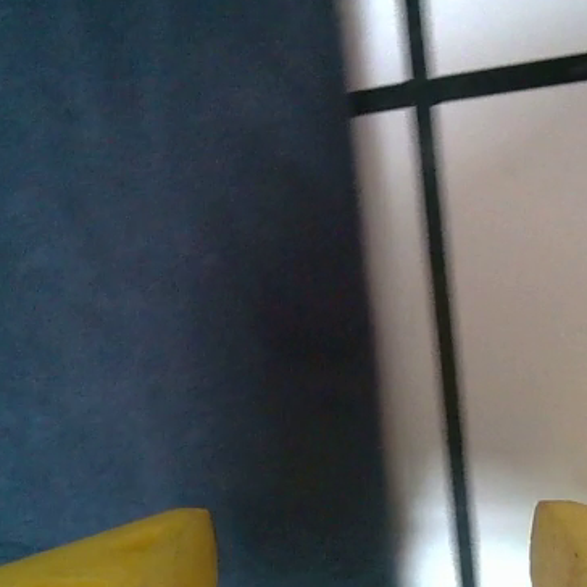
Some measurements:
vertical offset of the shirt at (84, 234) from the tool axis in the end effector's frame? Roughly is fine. up by 30 mm
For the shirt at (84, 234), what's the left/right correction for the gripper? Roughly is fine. left by 55 mm
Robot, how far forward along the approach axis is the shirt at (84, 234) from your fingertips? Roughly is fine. 48 mm
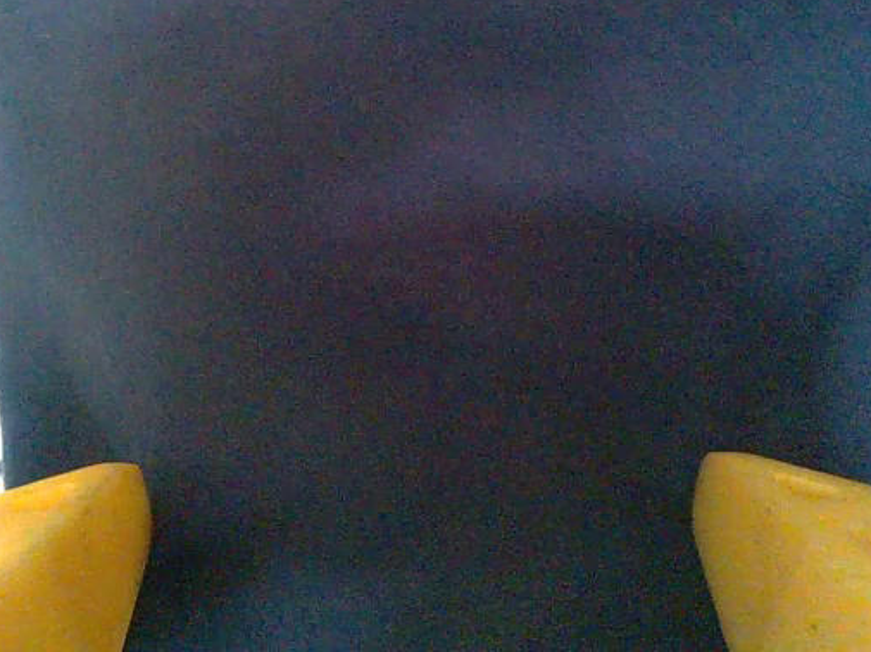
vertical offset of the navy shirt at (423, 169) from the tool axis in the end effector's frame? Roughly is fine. up by 35 mm
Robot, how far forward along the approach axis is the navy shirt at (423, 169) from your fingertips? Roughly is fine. 33 mm
